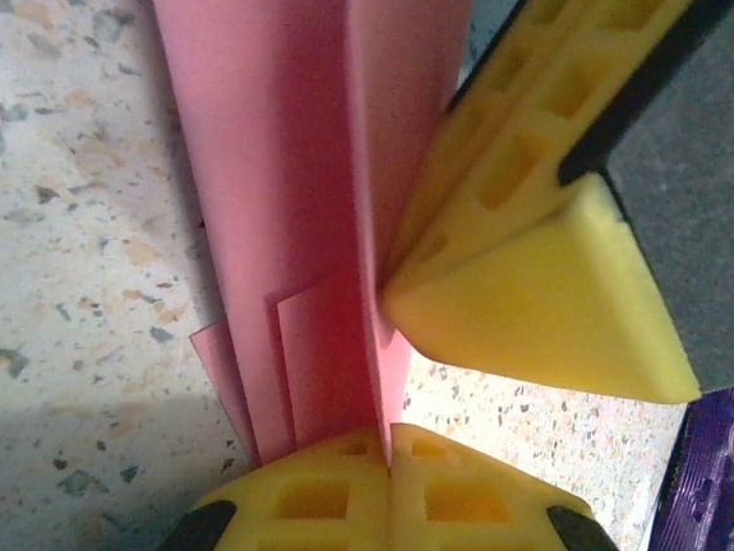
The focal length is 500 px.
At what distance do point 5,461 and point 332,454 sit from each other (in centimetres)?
4.2

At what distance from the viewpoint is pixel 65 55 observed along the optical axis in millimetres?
62

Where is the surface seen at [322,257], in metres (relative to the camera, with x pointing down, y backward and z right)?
(-0.003, -0.086, -0.008)

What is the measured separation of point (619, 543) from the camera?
0.586 feet

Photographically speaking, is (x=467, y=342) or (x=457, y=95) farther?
(x=457, y=95)

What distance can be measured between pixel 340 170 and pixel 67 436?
0.185 feet

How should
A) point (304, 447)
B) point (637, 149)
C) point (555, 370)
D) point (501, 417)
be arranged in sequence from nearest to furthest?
point (637, 149)
point (555, 370)
point (304, 447)
point (501, 417)

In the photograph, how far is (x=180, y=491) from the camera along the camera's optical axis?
0.073 metres

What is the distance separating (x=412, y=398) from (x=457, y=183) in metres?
0.051

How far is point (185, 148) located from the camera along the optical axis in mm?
73

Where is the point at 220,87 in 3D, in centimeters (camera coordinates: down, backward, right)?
(-2.7, -7.1, -2.1)

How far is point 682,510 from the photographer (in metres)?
0.202

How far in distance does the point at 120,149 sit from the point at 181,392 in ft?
0.114

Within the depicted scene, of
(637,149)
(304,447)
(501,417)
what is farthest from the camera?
(501,417)

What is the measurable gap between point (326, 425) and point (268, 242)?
3.4cm

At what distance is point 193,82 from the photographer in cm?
6.9

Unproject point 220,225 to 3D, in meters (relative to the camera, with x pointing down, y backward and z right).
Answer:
(-0.007, -0.073, -0.021)

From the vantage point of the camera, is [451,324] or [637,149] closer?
[637,149]

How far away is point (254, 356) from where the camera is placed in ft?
0.256

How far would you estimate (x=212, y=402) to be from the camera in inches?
2.99

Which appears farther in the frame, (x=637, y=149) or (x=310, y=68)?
(x=310, y=68)

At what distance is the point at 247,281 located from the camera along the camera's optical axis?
0.076 meters
